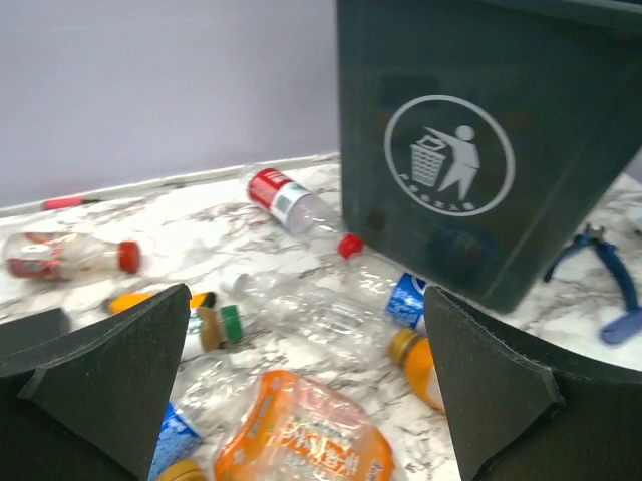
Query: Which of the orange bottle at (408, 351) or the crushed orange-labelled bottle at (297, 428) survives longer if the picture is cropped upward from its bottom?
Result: the orange bottle
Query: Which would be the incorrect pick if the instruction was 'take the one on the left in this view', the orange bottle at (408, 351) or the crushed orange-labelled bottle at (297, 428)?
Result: the orange bottle
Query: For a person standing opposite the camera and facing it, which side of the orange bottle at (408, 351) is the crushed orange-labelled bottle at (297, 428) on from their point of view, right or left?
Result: right
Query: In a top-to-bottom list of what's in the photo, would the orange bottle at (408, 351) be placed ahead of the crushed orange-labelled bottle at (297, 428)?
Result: yes
